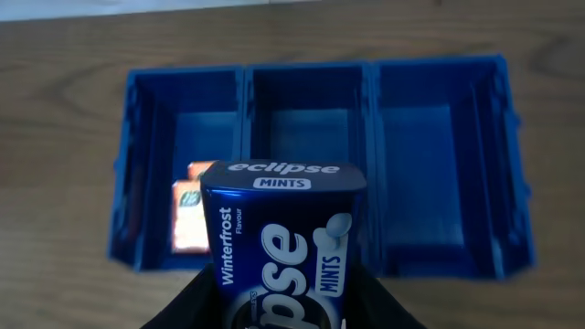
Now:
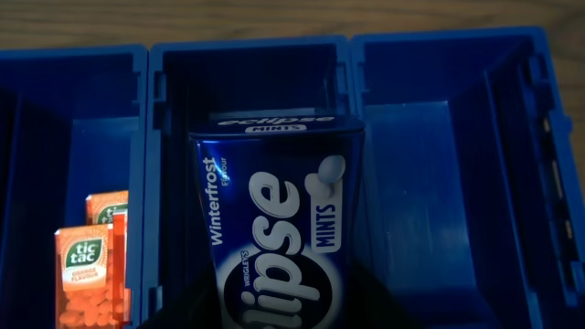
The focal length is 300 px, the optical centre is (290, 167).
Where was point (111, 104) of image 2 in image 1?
[208, 103]
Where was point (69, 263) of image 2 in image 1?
[181, 204]
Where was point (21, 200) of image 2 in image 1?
[157, 161]
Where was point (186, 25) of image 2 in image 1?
[256, 48]
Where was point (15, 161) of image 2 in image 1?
[156, 136]
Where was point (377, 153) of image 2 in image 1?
[393, 144]
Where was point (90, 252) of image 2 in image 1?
[194, 199]
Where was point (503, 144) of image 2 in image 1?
[481, 137]
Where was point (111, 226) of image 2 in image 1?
hidden
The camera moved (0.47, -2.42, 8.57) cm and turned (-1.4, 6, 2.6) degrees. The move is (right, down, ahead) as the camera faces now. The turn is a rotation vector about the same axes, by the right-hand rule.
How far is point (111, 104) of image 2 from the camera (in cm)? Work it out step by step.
Same point in image 1: (208, 103)
Lens distortion: small
Without the rotation = (208, 103) rotated by (1.4, -6, -2.6) degrees = (169, 98)
Disparity in x = 169 − 111 = 58 px
Pixels from centre = 169 − 290 = -121 px
Depth = (focal length × move right − pixels from centre × move ahead) / disparity = (300 × 0.47 − (-121) × 8.57) / 58 = (141 − (-1036.97)) / 58 = 1177.97 / 58 = 20.3 cm
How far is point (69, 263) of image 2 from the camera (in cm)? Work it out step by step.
Same point in image 1: (181, 204)
Lens distortion: small
Without the rotation = (181, 204) rotated by (1.4, -6, -2.6) degrees = (146, 204)
Disparity in x = 146 − 69 = 77 px
Pixels from centre = 146 − 290 = -144 px
Depth = (focal length × move right − pixels from centre × move ahead) / disparity = (300 × 0.47 − (-144) × 8.57) / 77 = (141 − (-1234.08)) / 77 = 1375.08 / 77 = 17.9 cm
